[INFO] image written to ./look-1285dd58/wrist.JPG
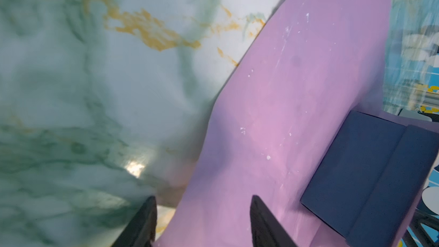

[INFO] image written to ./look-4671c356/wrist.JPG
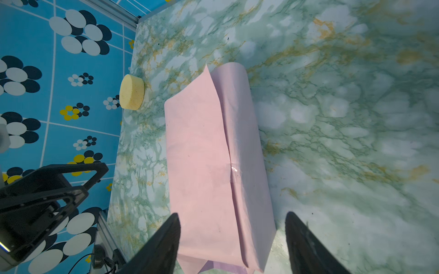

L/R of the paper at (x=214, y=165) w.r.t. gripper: Left.
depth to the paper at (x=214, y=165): 17.7 centimetres.
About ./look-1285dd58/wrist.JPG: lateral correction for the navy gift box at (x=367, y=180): Right.
